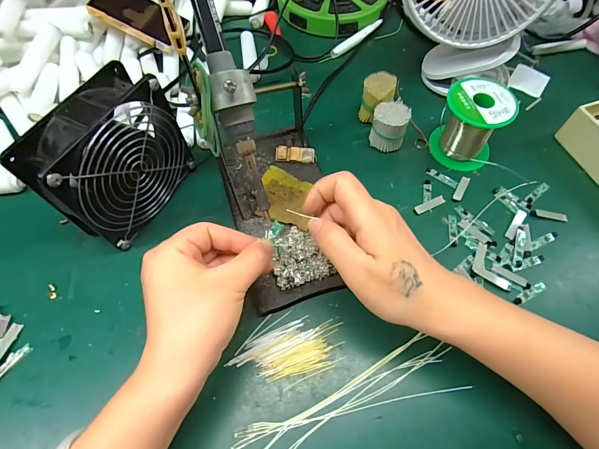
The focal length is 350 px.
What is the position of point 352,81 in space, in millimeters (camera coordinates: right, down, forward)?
(69, -184, 445)

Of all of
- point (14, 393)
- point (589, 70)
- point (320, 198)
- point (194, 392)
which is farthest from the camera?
point (589, 70)

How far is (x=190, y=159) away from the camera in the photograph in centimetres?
38.0

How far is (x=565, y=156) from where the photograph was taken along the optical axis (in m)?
0.380

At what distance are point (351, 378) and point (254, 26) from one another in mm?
481

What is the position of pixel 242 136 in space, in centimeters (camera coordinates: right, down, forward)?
(-3.8, -6.0, 24.3)

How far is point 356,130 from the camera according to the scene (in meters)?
0.412

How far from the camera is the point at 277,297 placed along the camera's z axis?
0.306 meters

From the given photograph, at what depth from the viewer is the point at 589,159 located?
36.2cm

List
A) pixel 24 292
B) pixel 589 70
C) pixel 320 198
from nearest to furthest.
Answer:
pixel 320 198, pixel 24 292, pixel 589 70

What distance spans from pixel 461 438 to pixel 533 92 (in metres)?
0.419

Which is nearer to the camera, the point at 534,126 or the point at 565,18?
the point at 534,126

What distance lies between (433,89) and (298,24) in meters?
0.217

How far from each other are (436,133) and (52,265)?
16.48 inches

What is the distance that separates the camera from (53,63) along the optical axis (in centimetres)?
43.7

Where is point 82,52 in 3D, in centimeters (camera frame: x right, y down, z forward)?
(-26.8, -21.4, 45.4)

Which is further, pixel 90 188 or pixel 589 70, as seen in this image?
pixel 589 70

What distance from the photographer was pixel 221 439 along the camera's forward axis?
0.869 feet

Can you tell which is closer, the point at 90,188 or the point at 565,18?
the point at 90,188

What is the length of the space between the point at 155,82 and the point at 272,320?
0.220m

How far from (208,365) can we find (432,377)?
0.178 metres

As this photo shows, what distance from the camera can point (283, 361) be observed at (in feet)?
0.943

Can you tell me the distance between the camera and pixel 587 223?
0.340 meters
